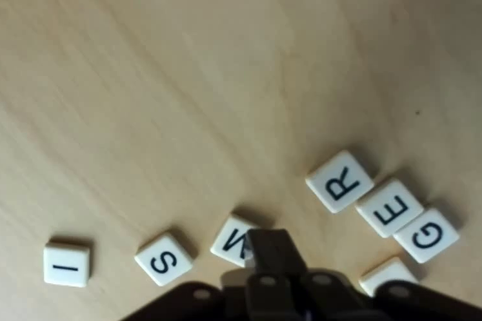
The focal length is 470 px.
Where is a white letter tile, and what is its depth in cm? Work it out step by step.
Position in the image: (231, 238)
Edges: (226, 260), (245, 218)
Apparent span = √((245 − 226)² + (260 − 218)²) = 46 px
True span ≈ 1.9 cm
Distance = focal length × true span / apparent span = 470 × 1.9 / 46 = 19.4 cm
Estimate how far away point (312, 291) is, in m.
0.123
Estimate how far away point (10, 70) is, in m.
0.169
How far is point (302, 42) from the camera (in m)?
0.160
